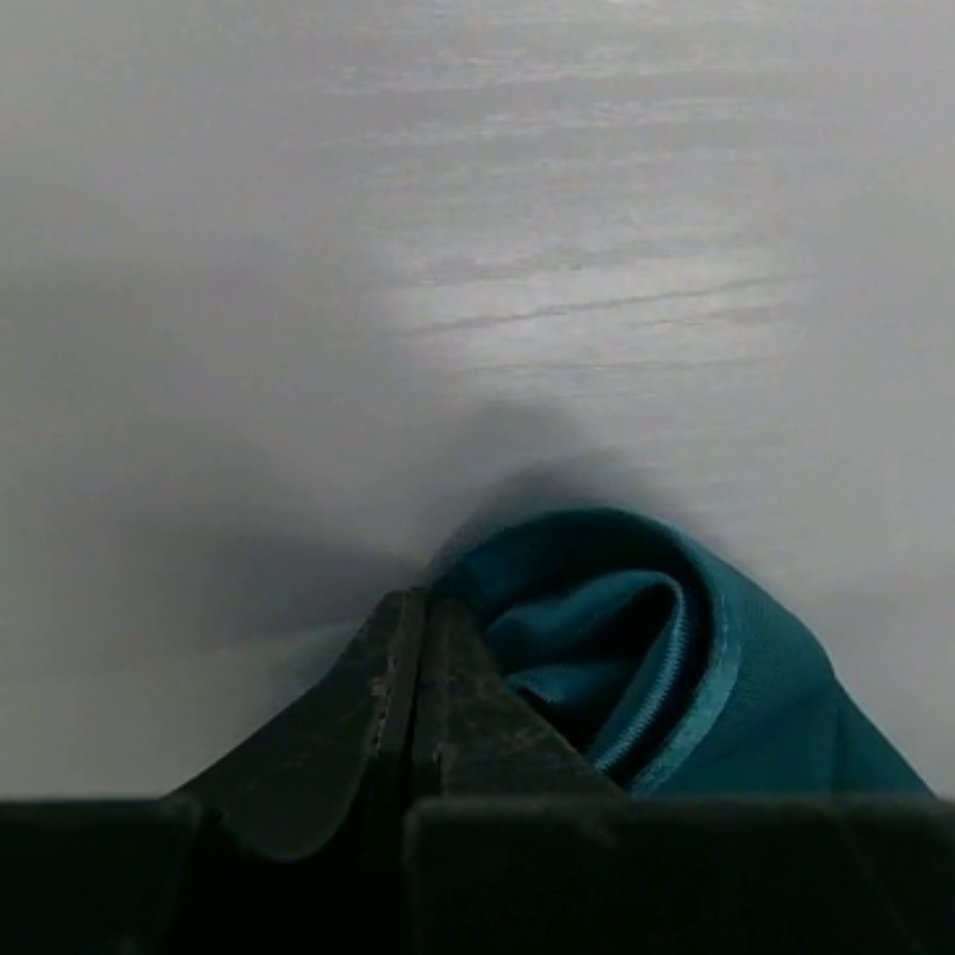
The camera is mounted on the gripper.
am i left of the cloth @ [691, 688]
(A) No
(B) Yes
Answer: (B)
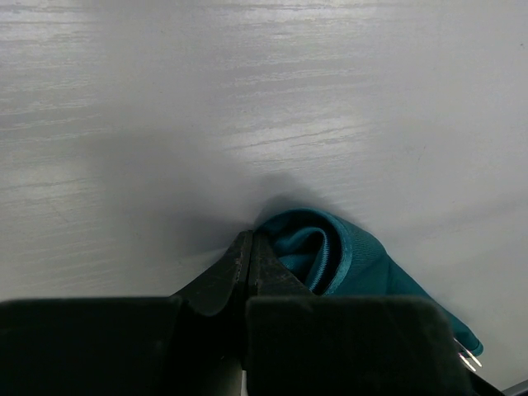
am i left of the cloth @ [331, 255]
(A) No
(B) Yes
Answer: (B)
